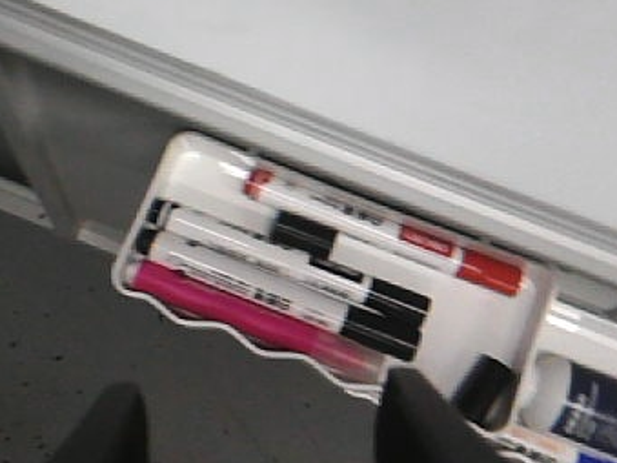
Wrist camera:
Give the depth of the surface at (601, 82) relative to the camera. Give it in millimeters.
approximately 259 millimeters
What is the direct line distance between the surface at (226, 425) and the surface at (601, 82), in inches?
approximately 35.8 inches
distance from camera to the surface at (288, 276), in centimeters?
approximately 43.2 centimeters
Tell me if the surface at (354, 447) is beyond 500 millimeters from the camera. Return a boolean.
true
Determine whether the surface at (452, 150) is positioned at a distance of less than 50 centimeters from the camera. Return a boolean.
true
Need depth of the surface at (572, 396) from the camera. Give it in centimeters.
approximately 44.2 centimeters
